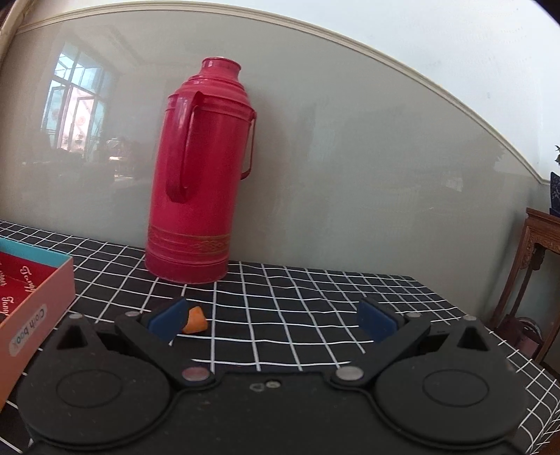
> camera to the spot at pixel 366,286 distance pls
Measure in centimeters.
I'd estimate 50.4 cm.
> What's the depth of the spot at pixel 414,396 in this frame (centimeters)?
Maybe 4.4 cm.
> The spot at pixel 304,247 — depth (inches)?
21.9 in.
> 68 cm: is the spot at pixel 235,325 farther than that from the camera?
no
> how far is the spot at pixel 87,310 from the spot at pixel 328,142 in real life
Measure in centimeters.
Roughly 51.5 cm in a straight line.
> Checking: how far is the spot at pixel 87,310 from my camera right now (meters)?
It's 0.241 m away.
